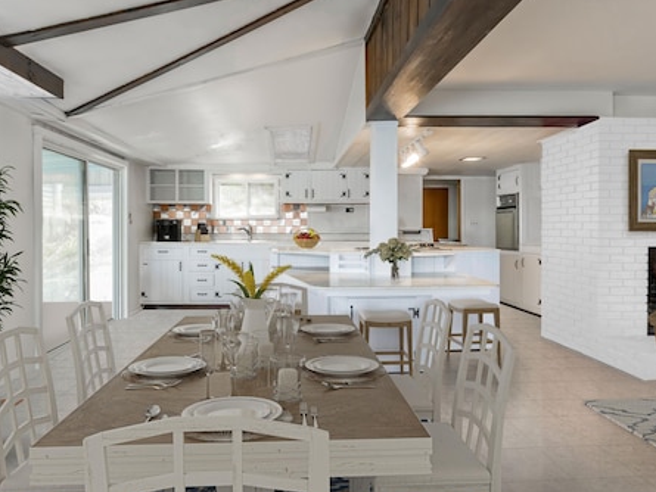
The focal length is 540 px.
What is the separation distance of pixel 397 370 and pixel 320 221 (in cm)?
431

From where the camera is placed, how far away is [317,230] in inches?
339

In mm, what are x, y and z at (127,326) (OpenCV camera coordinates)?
(-2460, 982, 6629)

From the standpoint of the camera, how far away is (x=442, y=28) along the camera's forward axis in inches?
91.1

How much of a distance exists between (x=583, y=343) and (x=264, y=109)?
3.96 m

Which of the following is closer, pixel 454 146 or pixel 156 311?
pixel 454 146

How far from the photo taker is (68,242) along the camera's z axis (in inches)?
223

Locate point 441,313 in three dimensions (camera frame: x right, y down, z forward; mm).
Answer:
(536, 316, 2565)

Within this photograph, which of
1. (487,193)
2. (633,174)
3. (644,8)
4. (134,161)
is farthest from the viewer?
(487,193)

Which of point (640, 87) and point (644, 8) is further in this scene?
point (640, 87)

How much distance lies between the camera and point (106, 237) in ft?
22.9

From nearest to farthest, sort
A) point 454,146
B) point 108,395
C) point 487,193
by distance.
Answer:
point 108,395 < point 454,146 < point 487,193

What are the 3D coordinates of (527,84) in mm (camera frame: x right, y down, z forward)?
(1816, -1476, 4909)

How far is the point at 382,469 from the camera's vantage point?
1.37 m

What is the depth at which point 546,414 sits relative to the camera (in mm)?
3562

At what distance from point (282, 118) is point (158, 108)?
1535mm

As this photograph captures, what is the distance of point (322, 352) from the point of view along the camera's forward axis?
92.7 inches

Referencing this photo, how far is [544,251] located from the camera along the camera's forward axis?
5746mm

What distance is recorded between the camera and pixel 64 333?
541 centimetres

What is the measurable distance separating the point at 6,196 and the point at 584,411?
4.44 m

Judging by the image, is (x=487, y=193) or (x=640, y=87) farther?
(x=487, y=193)

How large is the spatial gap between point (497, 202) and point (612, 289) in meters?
4.26

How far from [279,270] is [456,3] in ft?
4.23
